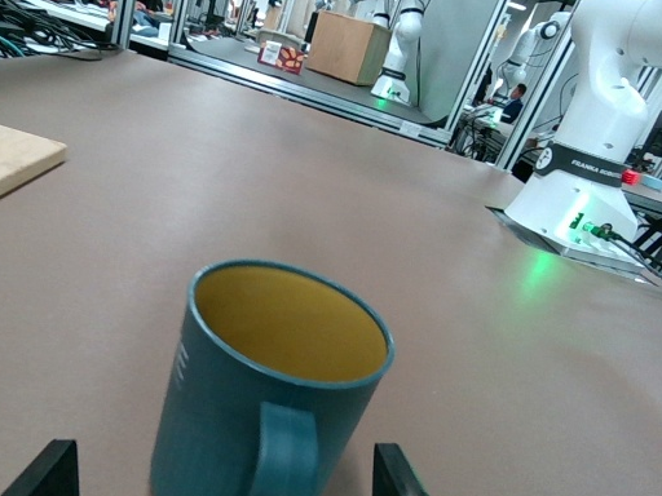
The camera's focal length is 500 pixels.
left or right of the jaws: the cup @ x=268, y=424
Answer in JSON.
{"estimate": "right"}
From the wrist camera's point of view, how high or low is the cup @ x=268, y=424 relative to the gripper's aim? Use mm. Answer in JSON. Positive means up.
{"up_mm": 15}
